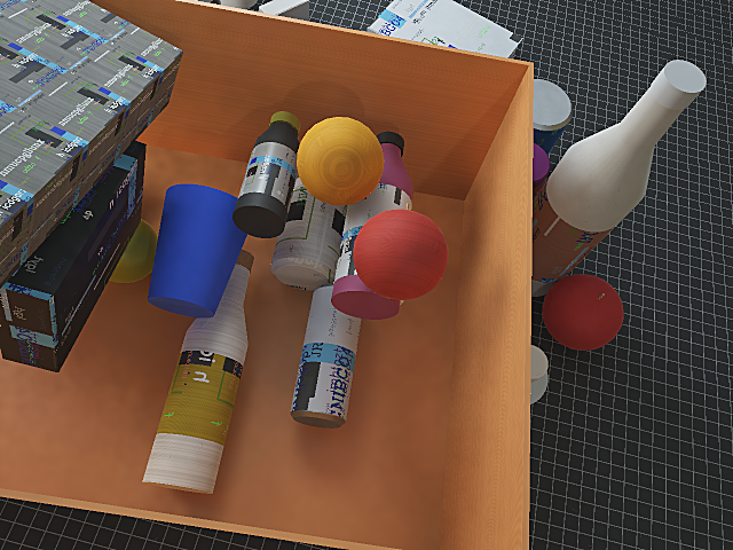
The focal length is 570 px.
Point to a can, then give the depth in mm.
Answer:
(325, 364), 529 mm

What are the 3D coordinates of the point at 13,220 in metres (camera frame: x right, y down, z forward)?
(-0.190, -0.029, 0.304)

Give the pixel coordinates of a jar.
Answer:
[308,242]

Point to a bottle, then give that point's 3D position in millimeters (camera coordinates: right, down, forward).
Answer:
(604, 178), at (194, -79, 462)

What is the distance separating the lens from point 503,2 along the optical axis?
85.1 centimetres

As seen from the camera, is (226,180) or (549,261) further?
(226,180)

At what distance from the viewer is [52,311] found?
1.197 feet

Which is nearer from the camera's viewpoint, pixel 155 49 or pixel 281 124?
pixel 155 49

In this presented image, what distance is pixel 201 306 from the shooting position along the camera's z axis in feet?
1.624

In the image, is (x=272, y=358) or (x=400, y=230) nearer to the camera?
(x=400, y=230)

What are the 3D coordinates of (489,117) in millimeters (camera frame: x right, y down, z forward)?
(121, -155, 556)

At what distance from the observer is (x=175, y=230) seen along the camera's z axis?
19.65 inches

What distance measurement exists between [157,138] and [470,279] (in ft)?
1.292

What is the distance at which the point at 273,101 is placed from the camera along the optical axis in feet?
1.894

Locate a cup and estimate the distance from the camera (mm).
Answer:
(195, 250), 495 mm

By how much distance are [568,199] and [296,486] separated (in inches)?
14.15

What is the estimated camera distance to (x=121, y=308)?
0.586 metres

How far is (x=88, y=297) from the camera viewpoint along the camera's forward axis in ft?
1.445

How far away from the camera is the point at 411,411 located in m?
0.572

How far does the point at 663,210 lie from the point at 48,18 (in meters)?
0.690

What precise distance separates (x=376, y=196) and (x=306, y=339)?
157 mm
